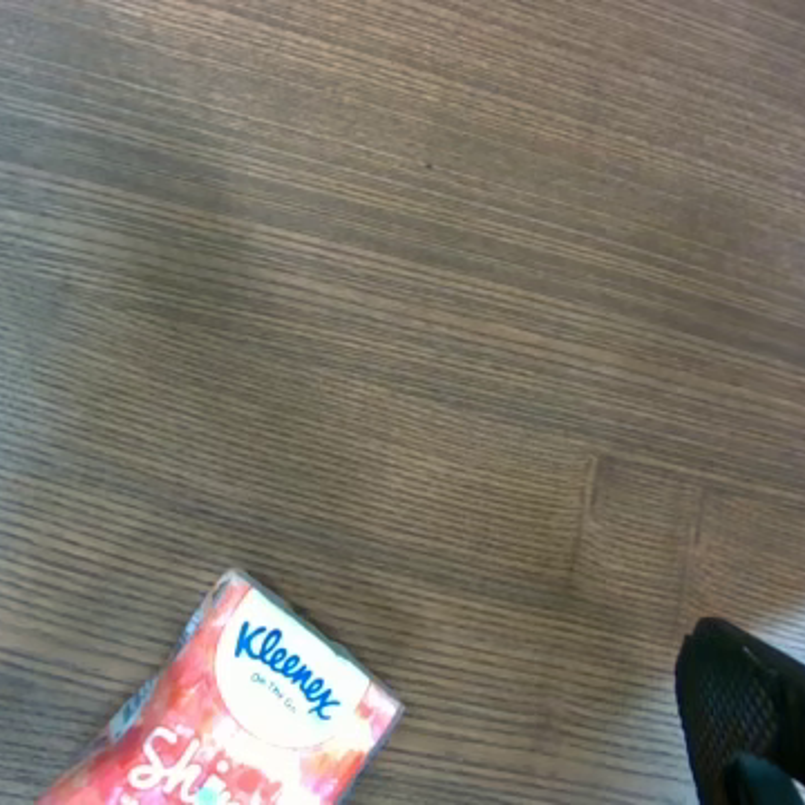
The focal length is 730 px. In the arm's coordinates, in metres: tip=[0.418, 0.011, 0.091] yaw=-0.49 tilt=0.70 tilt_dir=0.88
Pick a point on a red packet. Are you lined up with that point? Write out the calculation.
Red packet: at (258, 725)
Where the gripper would land if lowered vertically: (261, 623)
Error right in the image ≈ 0.000 m
Error up in the image ≈ -0.021 m
Image right, in the arm's axes = (cos(yaw), sin(yaw)) = (cos(-0.49), sin(-0.49)) = (0.882, -0.471)
Image up, in the arm's axes = (-sin(yaw), cos(yaw)) = (0.471, 0.882)
Move = error right × image right + error up × image up = 0.000 × (0.882, -0.471) + (-0.021) × (0.471, 0.882) = (-0.010, -0.019) m
Target = tip + move = (0.418, 0.011) + (-0.010, -0.019) = (0.408, -0.008) m
Length of the move = √((-0.010)² + (-0.019)²) = 0.021 m
Lined up (within 0.02 m)? 0.021 ≥ 0.02, so no
